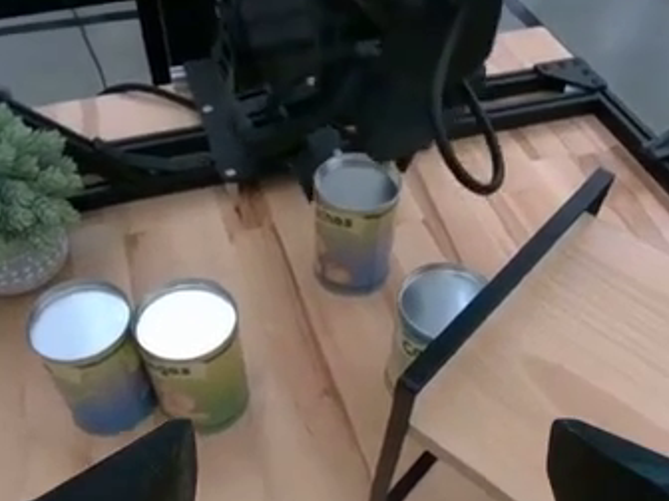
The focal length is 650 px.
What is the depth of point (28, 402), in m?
0.49
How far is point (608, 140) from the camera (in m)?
0.69
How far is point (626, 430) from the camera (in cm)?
31.4
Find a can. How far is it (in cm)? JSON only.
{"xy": [188, 317], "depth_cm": 41.5}
